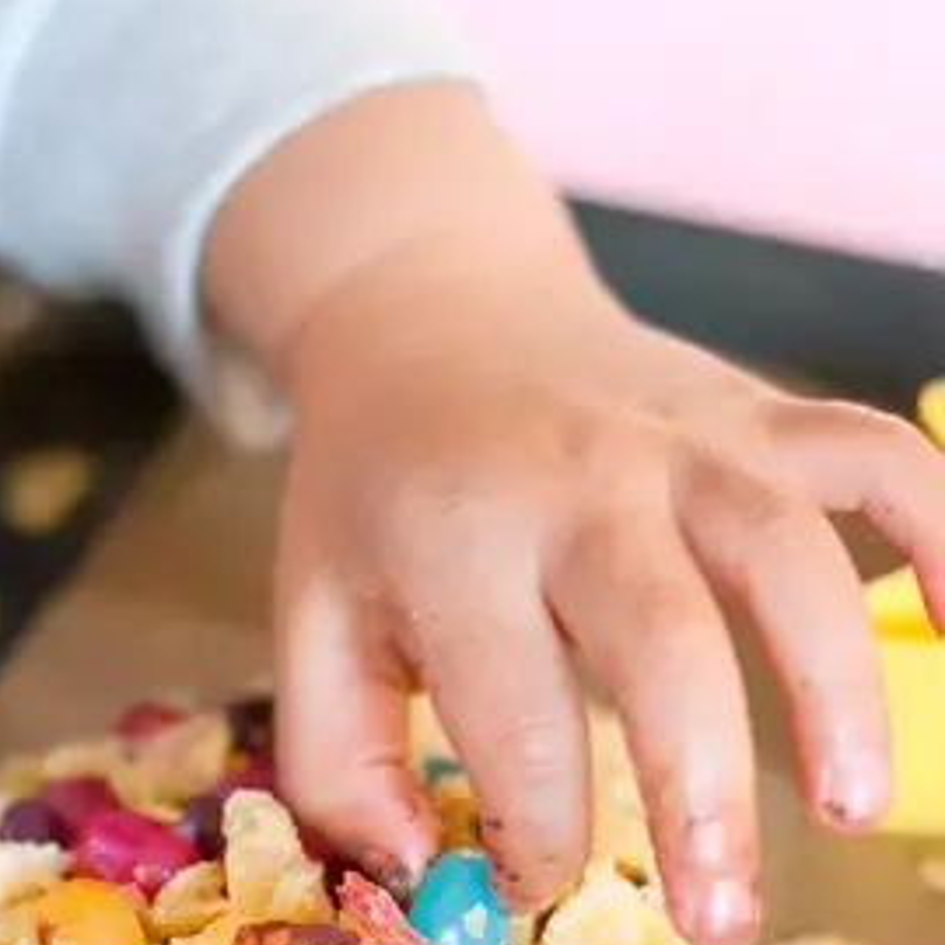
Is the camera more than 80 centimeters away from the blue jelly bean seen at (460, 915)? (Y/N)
N

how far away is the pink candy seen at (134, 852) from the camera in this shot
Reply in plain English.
Roughly 52.9 centimeters from the viewpoint.

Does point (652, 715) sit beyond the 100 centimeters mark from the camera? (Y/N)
N

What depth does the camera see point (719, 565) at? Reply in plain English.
Looks like 49.2 centimeters.

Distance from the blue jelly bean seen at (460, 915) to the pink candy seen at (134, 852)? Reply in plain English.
That's roughly 4.5 centimeters.

